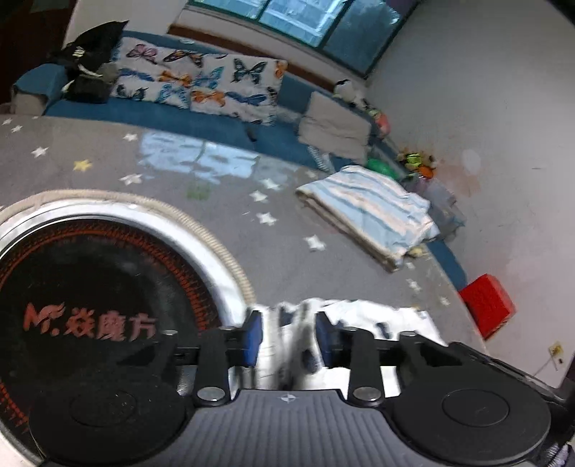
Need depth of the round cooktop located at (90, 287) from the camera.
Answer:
Maybe 6.8 inches.
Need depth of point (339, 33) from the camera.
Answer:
Maybe 80.9 inches.
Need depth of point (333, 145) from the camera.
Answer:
Maybe 72.8 inches.
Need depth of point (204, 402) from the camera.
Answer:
Maybe 2.3 inches.
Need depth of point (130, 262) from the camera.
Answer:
Maybe 8.2 inches.
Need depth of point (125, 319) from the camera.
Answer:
Maybe 6.9 inches.
